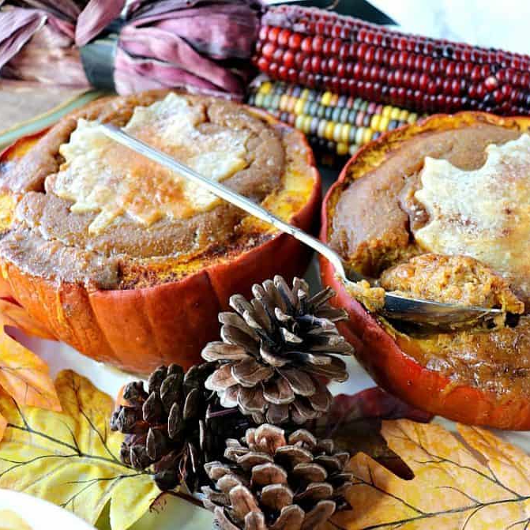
Q1. Please report the distance between the lens and the baked pumpkin half at 509,261.
A1. 42.5 cm.

Q2. Find the depth of the metal spoon.
A2. 42.8 cm.

Q3. Along the viewing direction, how far away is the dark red corn cob at 420,68?
A3. 52.2 cm.

